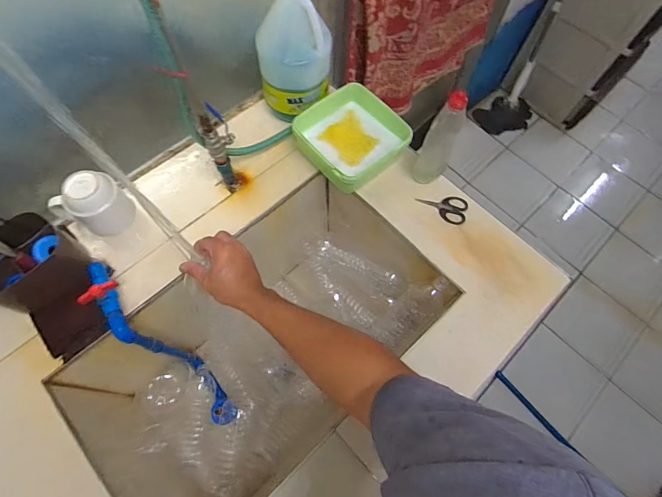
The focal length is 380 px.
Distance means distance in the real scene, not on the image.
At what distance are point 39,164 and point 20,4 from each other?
25.7cm

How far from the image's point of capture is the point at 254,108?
91.6cm

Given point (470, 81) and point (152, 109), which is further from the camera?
point (470, 81)

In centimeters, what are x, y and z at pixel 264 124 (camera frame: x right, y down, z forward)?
(-15.5, -29.0, 90.3)

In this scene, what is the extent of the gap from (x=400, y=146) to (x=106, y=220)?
0.62m

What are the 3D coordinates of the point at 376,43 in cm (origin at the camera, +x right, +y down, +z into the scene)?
(12.4, -55.4, 103.9)

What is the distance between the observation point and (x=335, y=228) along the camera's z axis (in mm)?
1111

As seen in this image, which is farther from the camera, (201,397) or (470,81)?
(470,81)

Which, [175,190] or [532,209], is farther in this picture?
[532,209]

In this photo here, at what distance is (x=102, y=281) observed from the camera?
699 millimetres

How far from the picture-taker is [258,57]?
78.6cm

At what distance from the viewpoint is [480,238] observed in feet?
2.66

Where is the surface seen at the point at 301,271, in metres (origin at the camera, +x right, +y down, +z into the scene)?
(-0.085, 0.066, 1.117)

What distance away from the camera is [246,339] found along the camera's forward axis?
39.07 inches

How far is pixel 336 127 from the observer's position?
0.88 meters

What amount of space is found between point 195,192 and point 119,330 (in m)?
0.32

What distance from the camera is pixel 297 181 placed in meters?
0.88

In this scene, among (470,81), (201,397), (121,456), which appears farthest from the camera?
(470,81)

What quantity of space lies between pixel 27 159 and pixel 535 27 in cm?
231.4

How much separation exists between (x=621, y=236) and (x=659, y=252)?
0.23 meters

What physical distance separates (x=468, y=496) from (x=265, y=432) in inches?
31.09

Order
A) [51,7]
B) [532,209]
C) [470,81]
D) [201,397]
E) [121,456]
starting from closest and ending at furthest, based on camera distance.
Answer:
[51,7] < [121,456] < [201,397] < [470,81] < [532,209]

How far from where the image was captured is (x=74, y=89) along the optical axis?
64.7 cm
